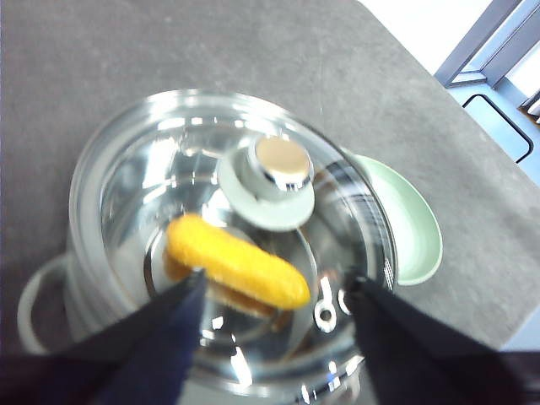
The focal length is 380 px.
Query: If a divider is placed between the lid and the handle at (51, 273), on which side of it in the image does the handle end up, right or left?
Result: Left.
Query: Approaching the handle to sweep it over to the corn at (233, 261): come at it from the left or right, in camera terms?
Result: Left.
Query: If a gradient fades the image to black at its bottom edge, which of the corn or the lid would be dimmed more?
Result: The corn.
